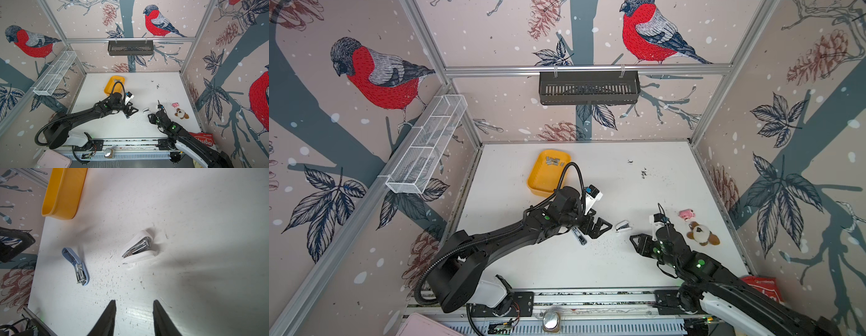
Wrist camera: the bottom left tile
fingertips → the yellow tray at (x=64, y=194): 36.4cm.
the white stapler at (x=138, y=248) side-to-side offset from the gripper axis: Right: 0.9cm.
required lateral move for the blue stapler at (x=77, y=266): Left.
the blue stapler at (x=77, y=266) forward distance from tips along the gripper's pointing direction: 13.8cm.
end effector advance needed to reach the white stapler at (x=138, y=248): 8.3cm.
